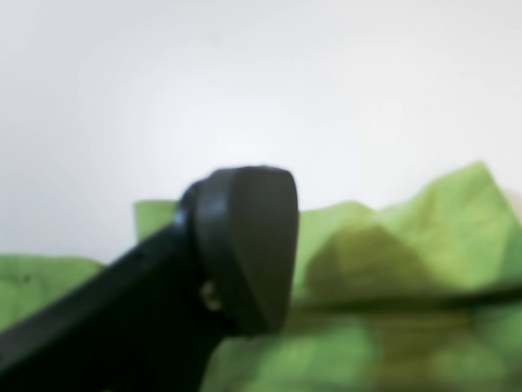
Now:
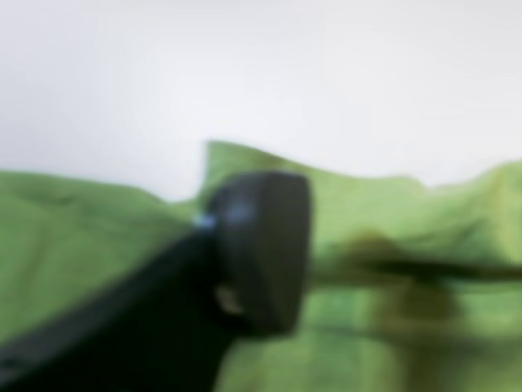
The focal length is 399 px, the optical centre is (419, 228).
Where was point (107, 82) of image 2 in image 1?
[90, 172]
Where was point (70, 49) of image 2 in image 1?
[58, 146]
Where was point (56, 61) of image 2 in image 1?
[46, 158]
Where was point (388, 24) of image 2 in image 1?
[350, 78]
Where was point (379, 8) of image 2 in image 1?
[339, 64]
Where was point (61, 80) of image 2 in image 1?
[51, 175]
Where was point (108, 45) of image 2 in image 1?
[91, 137]
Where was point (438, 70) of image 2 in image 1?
[403, 117]
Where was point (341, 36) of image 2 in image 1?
[304, 97]
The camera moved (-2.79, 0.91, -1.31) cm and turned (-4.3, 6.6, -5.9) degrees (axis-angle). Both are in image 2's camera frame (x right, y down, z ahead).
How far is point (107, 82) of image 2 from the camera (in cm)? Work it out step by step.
Same point in image 1: (90, 172)
Lens distortion: small
Without the rotation = (90, 172) rotated by (4.3, -6.6, 5.9) degrees = (8, 92)
Parallax in x = 8 - 107 = -99 px
Pixels from centre = 8 - 419 = -411 px
Depth = (focal length · move right - pixels from centre · move ahead) / parallax = (399 · (-2.79) - (-411) · (-1.31)) / (-99) = (-1113.21 - 538.41) / (-99) = -1651.62 / (-99) = 16.7 cm
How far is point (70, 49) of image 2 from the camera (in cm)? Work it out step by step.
Same point in image 1: (58, 146)
Lens distortion: too large to triangulate
Depth ≈ 16.6 cm
